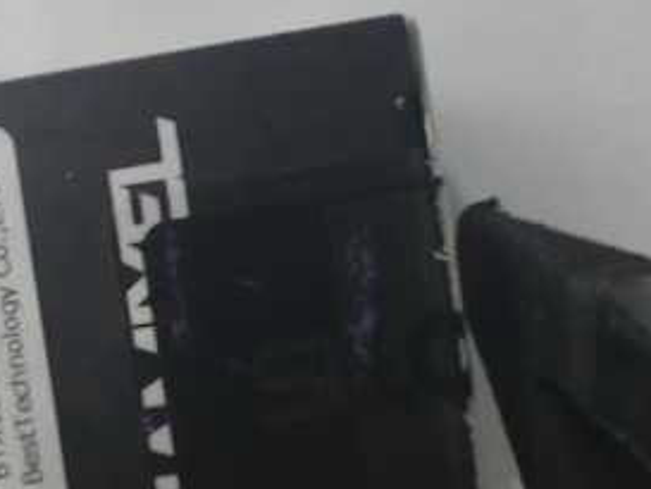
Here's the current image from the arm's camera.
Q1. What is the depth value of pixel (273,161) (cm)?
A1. 13.1

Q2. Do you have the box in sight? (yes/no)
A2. yes

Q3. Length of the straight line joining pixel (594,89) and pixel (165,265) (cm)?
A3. 7.2

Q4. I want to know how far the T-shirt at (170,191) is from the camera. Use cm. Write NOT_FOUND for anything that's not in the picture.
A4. NOT_FOUND

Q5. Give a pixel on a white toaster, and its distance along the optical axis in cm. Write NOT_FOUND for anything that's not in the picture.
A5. NOT_FOUND

